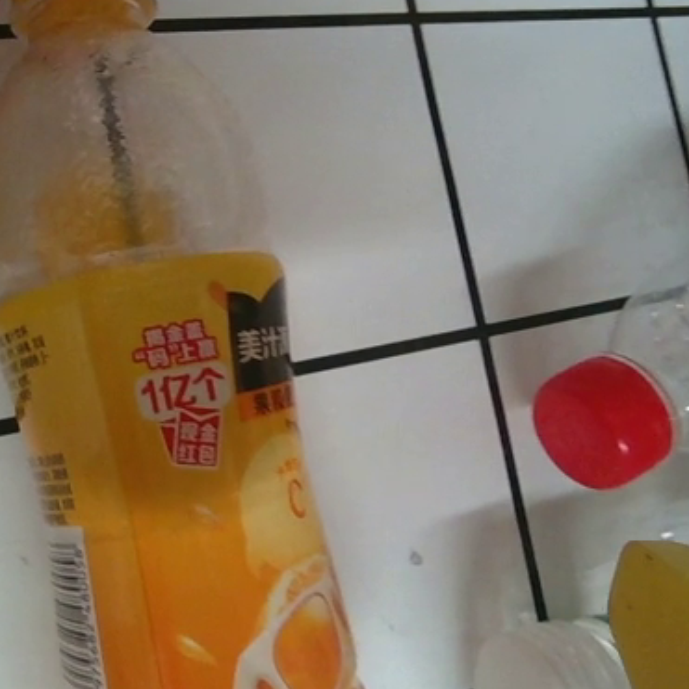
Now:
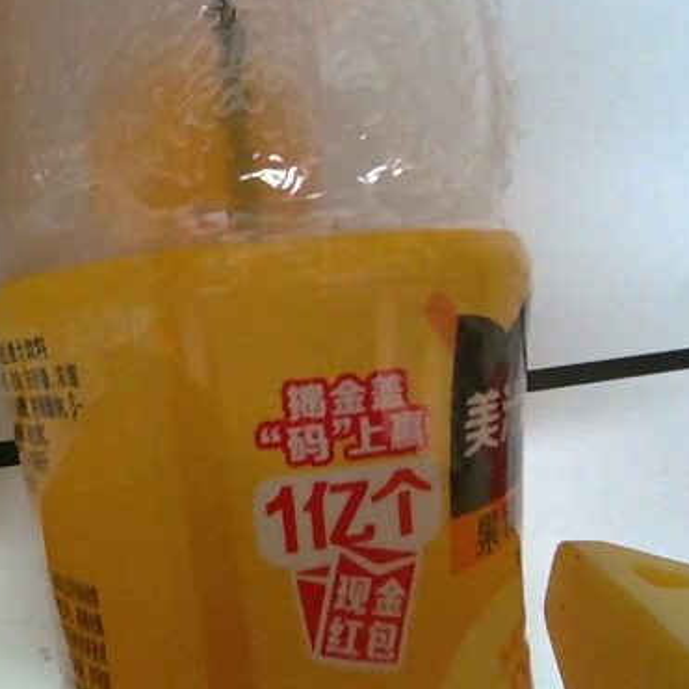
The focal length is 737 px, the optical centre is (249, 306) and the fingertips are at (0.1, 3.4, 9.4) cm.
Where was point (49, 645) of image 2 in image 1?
[30, 553]
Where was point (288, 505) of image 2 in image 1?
[152, 389]
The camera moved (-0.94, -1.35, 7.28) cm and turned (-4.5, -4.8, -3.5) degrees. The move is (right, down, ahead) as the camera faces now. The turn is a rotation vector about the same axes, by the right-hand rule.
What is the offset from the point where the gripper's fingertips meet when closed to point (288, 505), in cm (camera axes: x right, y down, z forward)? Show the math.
Same point in image 1: (152, 389)
Lens distortion: small
With the camera's turn undone = (152, 389) rotated by (4.5, 4.8, 3.5) degrees = (212, 326)
Disparity in y = 326 - 505 = -179 px
Pixels from centre = 326 - 306 = 20 px
Depth = (focal length · move down - pixels from centre · move ahead) / disparity = (737 · (-1.35) - 20 · 7.28) / (-179) = (-994.95 - 145.6) / (-179) = -1140.55 / (-179) = 6.4 cm
Right of the camera = (x - centre x) · depth / focal length = (288 - 249) · 6.4 / 737 = 0.3 cm
Down from the camera = (y - centre y) · depth / focal length = (505 - 306) · 6.4 / 737 = 1.7 cm
Offset = (right, down, depth) - fingertips = (0.3, 1.7, 6.4) - (0.1, 3.4, 9.4) = (0.2, -1.7, -3.0) cm
Between the fingers? no
